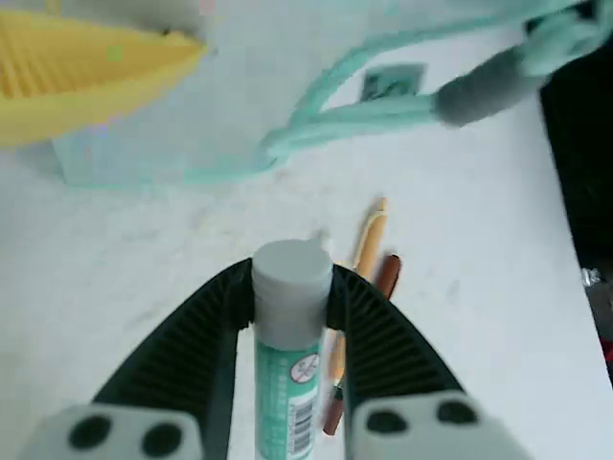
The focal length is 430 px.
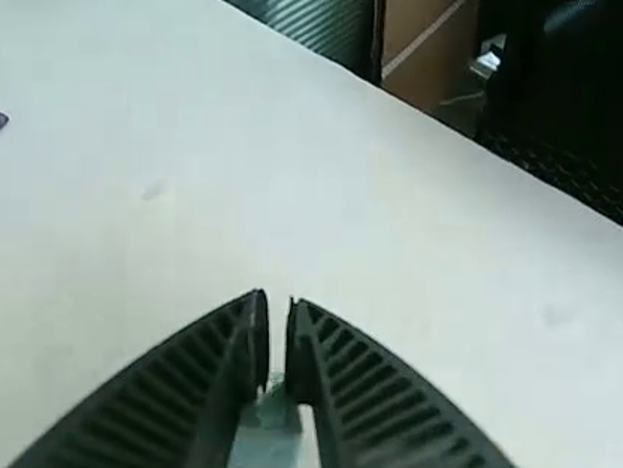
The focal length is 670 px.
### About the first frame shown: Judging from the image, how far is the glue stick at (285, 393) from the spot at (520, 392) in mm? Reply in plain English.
About 325 millimetres, straight-line.

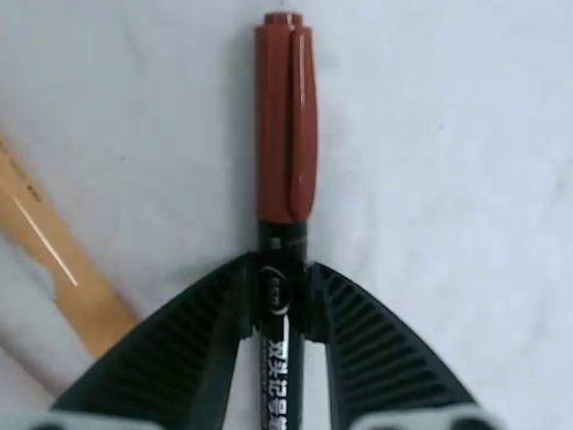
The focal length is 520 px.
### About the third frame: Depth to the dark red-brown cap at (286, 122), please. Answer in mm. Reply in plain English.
Roughly 114 millimetres from the viewpoint.

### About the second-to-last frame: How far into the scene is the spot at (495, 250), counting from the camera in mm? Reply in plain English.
Its depth is about 462 millimetres.

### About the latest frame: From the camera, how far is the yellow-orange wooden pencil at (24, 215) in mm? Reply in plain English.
About 121 millimetres from the camera.

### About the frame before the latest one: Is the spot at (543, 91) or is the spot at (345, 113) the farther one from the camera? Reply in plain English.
The spot at (543, 91) is further.

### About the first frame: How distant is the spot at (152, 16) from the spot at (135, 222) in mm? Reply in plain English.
Approximately 130 millimetres.

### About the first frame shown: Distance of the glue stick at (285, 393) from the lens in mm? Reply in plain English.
Looks like 135 millimetres.

